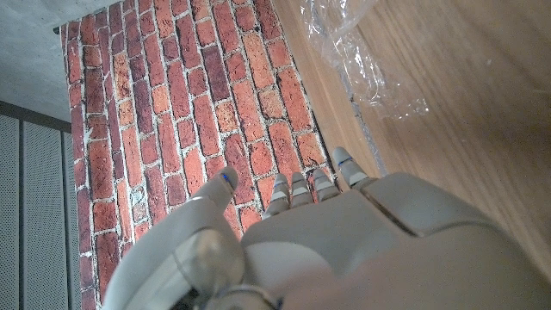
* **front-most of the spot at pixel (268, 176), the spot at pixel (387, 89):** the spot at pixel (387, 89)
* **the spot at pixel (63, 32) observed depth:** 77 centimetres
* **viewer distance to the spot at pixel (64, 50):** 75 centimetres
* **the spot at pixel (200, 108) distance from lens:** 60 centimetres
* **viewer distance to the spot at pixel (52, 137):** 122 centimetres
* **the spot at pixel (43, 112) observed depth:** 120 centimetres
